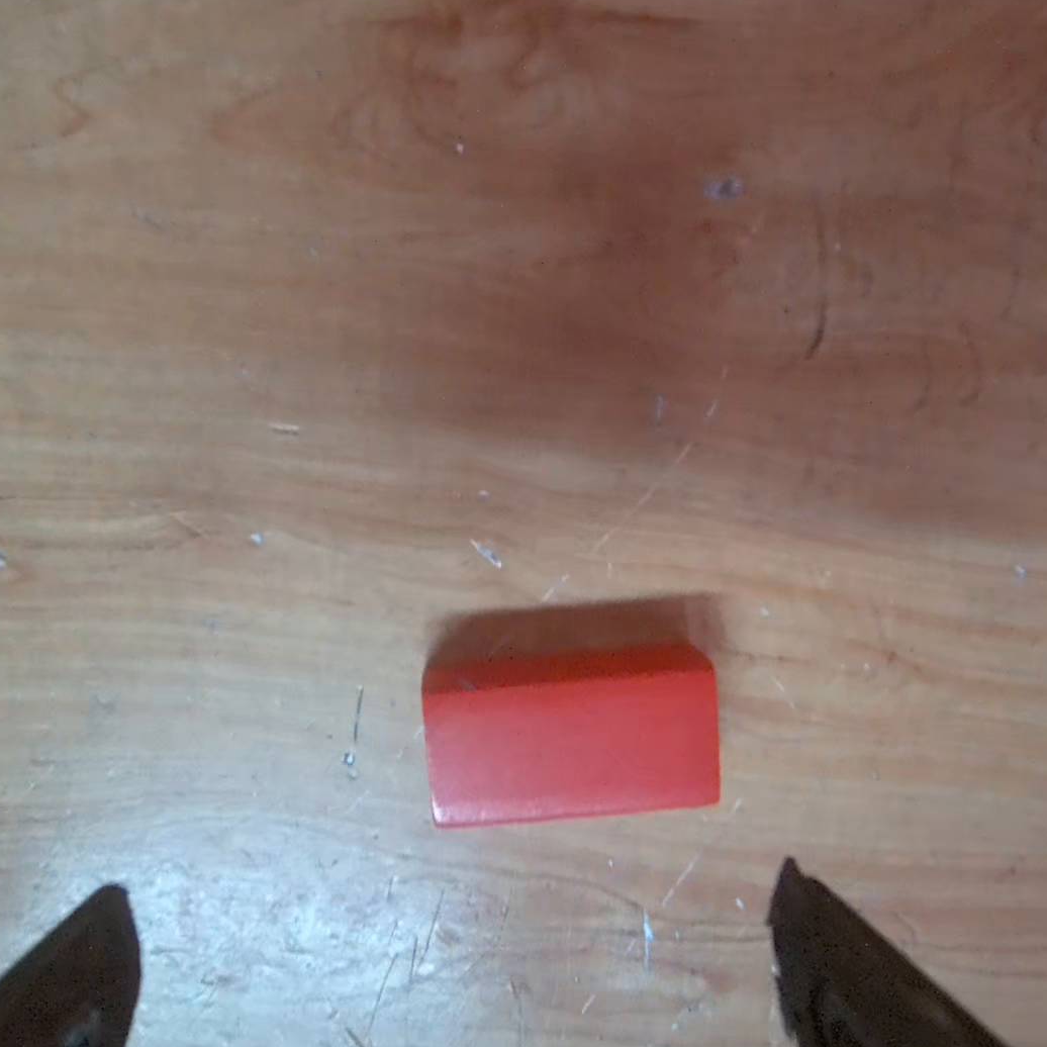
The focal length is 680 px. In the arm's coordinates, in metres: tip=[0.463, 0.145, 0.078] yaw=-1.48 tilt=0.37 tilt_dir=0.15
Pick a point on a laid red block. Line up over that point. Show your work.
Laid red block: at (588, 734)
Going straight down, the gripper lands at: (468, 767)
Gap right in the image ≈ 0.026 m
Gap up in the image ≈ 0.007 m
Image right, in the arm's axes = (cos(yaw), sin(yaw)) = (cos(-1.48), sin(-1.48)) = (0.091, -0.996)
Image up, in the arm's axes = (-sin(yaw), cos(yaw)) = (0.996, 0.091)
Move = gap right * image right + gap up * image up = 0.026 * (0.091, -0.996) + 0.007 * (0.996, 0.091) = (0.009, -0.025) m
Goal = tip + move = (0.463, 0.145) + (0.009, -0.025) = (0.472, 0.120) m
Length of the move = sqrt(0.009^2 + (-0.025)^2) = 0.027 m
Already lined up (within 0.02 m)? 0.027 >= 0.02, so no
